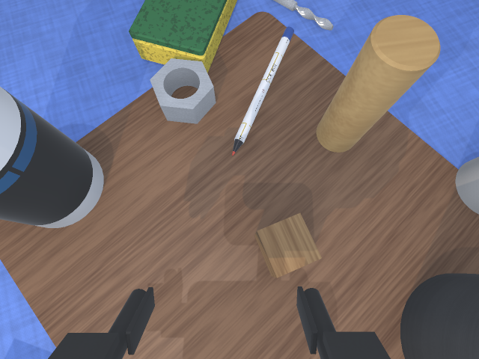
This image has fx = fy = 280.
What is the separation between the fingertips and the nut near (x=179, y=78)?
approximately 15.3 centimetres
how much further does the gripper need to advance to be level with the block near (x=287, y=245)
approximately 2.7 centimetres
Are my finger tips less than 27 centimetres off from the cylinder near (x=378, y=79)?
yes
